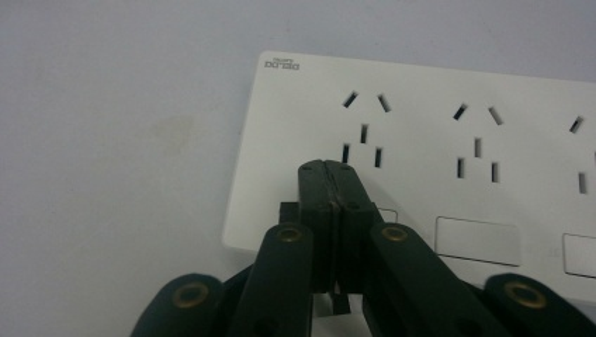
what depth is the rectangular switch at
Answer in cm. No need to be exact. Return JSON.
=> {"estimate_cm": 11}
Figure out the length of the rectangular switch. Answer in cm. No need to be exact. Return JSON.
=> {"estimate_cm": 3}
